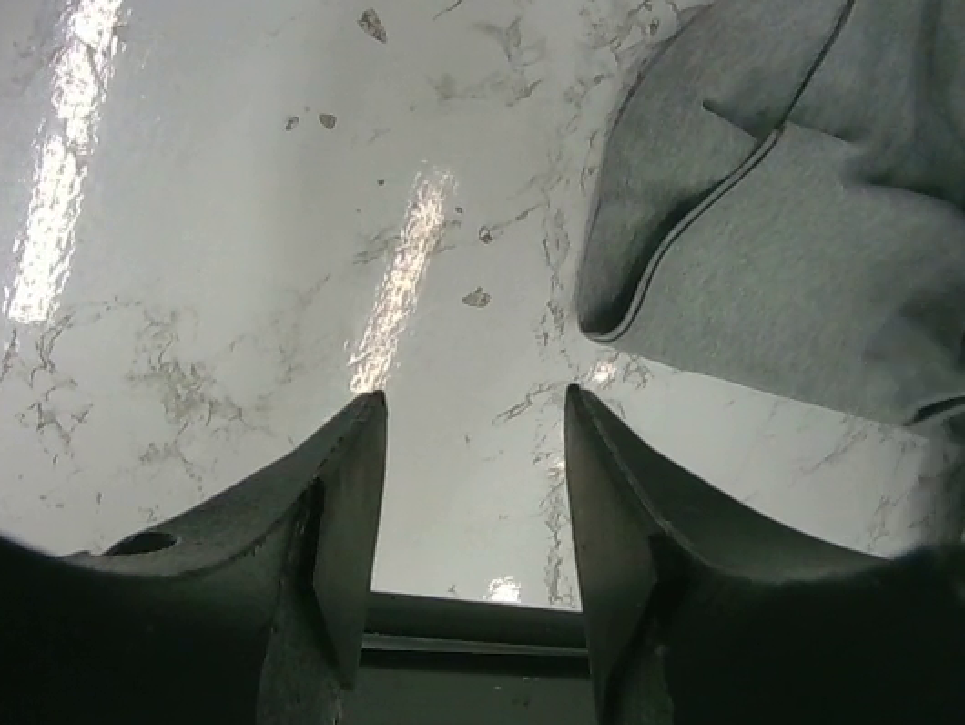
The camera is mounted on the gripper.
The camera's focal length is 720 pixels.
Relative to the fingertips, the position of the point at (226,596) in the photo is lower.
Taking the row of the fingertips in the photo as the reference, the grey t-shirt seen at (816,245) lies above it.
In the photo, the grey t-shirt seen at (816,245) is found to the right of the gripper.
